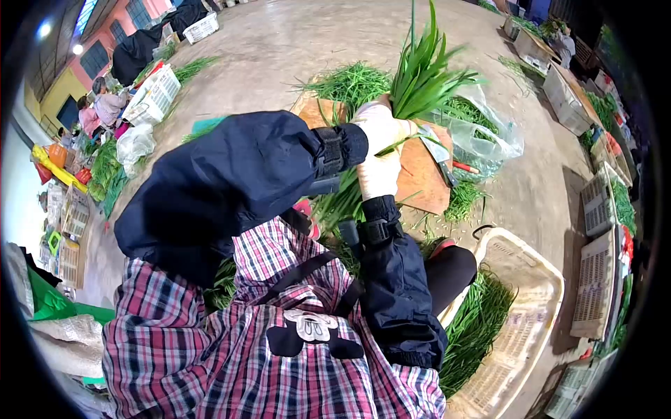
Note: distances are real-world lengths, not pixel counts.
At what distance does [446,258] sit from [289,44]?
211.0cm

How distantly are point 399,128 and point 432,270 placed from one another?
30.9 cm

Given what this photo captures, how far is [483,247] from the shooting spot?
1.513 feet

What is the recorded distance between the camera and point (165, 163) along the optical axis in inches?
5.93

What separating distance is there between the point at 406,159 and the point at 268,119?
1.877ft

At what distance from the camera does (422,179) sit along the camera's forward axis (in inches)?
24.86

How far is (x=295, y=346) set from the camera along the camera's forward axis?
0.20 m

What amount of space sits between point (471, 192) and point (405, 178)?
0.47 m

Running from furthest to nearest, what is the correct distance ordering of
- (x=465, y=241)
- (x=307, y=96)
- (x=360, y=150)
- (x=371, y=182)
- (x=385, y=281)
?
(x=307, y=96) → (x=465, y=241) → (x=371, y=182) → (x=385, y=281) → (x=360, y=150)

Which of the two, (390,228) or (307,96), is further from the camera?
(307,96)

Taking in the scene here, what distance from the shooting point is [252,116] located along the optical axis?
0.19 metres

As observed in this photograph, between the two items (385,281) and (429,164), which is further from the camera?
(429,164)

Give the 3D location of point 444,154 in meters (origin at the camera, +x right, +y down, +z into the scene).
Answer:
(0.402, -0.152, 0.671)

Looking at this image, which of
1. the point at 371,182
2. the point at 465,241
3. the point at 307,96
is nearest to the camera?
the point at 371,182

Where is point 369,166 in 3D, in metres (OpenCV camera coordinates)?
(0.058, -0.045, 0.311)

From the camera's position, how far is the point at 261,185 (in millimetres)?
188

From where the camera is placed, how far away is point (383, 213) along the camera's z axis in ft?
0.98

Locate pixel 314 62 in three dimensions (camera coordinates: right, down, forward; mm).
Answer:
(-127, -1077, 1468)

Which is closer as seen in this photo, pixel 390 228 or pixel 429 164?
pixel 390 228

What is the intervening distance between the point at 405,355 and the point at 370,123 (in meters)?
0.31

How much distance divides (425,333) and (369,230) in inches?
7.08

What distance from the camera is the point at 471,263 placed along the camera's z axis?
38.8 centimetres

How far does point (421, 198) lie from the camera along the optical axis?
610 mm
